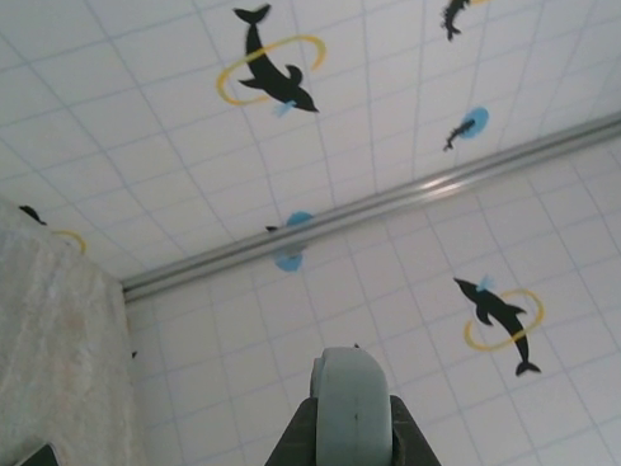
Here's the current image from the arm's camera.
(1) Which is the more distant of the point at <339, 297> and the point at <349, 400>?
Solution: the point at <339, 297>
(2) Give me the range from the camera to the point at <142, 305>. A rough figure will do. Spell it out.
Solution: thirty-four inches
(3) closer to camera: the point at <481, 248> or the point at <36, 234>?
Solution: the point at <36, 234>
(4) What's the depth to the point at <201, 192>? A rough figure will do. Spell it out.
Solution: twenty-eight inches
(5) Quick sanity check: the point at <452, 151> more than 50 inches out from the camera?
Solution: no
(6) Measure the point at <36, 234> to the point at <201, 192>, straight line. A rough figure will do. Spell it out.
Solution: eight inches
